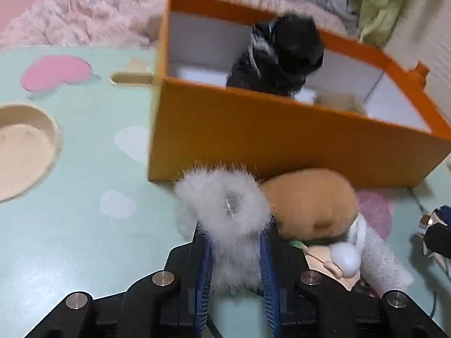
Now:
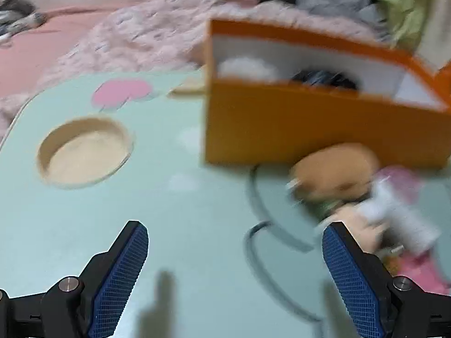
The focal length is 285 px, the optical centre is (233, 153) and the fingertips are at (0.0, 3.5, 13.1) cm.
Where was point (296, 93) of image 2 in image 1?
[264, 101]
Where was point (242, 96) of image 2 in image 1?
[200, 99]
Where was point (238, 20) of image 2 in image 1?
out of view
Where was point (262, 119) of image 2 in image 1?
[221, 133]
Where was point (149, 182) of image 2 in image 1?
[77, 200]
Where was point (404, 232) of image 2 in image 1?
[378, 276]
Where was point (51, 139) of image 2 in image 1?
out of view
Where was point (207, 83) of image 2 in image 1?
[159, 72]
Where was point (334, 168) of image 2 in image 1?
[307, 201]
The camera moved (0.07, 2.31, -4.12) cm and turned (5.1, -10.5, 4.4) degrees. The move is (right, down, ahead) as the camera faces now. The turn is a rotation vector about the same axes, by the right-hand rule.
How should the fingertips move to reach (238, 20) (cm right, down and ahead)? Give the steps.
In image 1: out of view, so can't triangulate
Depth ~ 24.6 cm
Right of the camera ~ 0.5 cm
Down from the camera ~ -12.4 cm
Offset = (right, down, depth) - fingertips = (0.5, -12.4, 24.6) - (0.0, 3.5, 13.1) = (0.5, -15.9, 11.5) cm
If I closed now, would that point be between the fingertips? no
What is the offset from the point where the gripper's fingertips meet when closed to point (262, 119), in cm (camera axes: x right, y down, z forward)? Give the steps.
In image 1: (221, 133)
Lens distortion: small
Corrected for the turn = (221, 133) rotated by (-5.1, 10.5, -4.4) degrees = (273, 157)
Parallax in y = 157 - 119 = 38 px
Pixels from centre = 157 - 153 = 4 px
Depth = (focal length * move down - pixels from centre * move ahead) / parallax = (285 * 2.31 - 4 * (-4.12)) / 38 = (658.35 - (-16.48)) / 38 = 674.83 / 38 = 17.8 cm
Right of the camera = (x - centre x) * depth / focal length = (262 - 233) * 17.8 / 285 = 1.8 cm
Down from the camera = (y - centre y) * depth / focal length = (119 - 153) * 17.8 / 285 = -2.1 cm
Offset = (right, down, depth) - fingertips = (1.8, -2.1, 17.8) - (0.0, 3.5, 13.1) = (1.8, -5.6, 4.7) cm
If I closed now, would that point be between the fingertips? no
